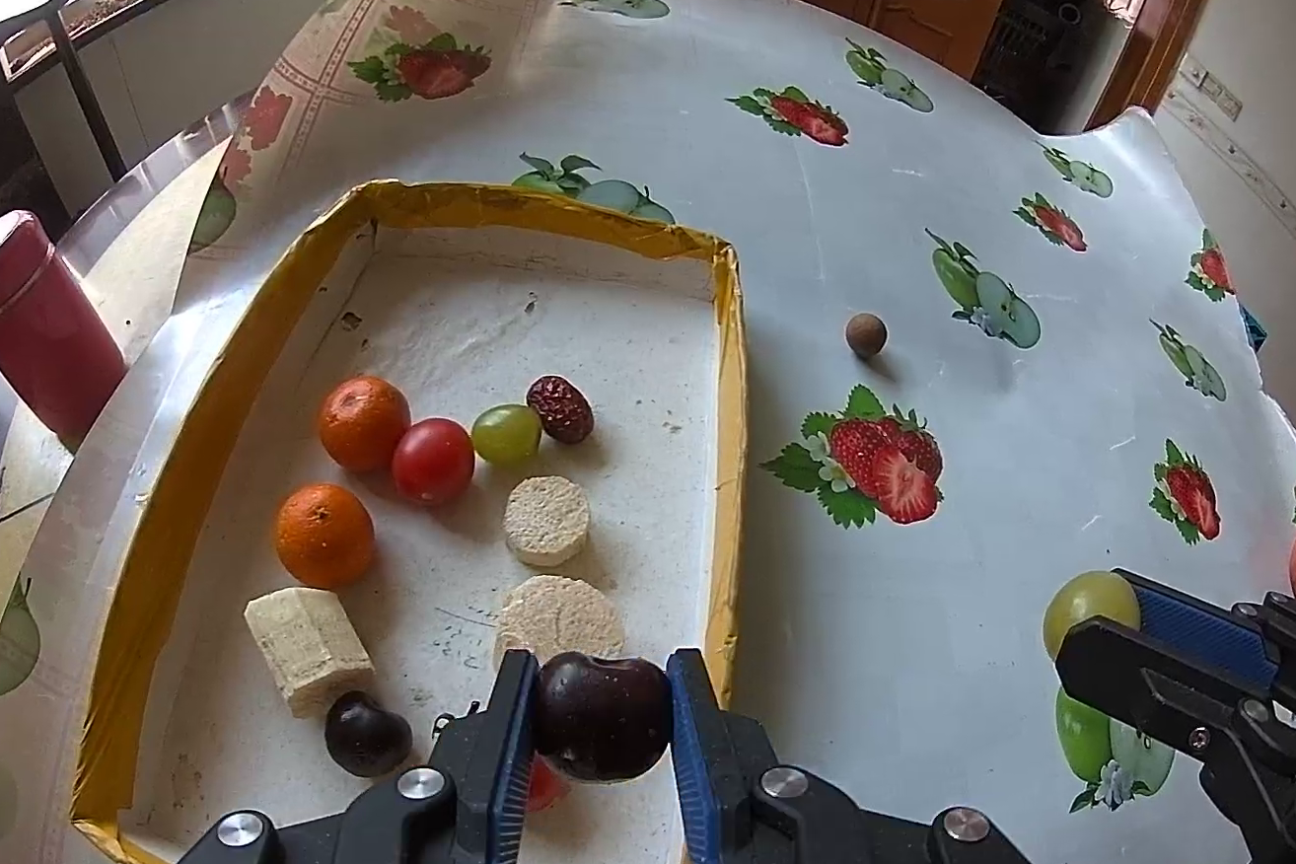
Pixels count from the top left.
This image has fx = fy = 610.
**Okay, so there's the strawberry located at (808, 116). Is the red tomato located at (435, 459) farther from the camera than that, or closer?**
closer

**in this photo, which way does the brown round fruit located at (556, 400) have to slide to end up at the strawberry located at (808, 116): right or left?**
right

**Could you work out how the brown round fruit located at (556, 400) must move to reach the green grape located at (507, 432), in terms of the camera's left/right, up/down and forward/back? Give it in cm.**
left: 1.7 cm; down: 1.3 cm; back: 0.9 cm

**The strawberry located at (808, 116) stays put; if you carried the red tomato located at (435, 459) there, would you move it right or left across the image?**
right

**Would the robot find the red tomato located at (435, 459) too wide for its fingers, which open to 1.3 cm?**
yes

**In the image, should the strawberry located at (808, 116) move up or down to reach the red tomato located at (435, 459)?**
down

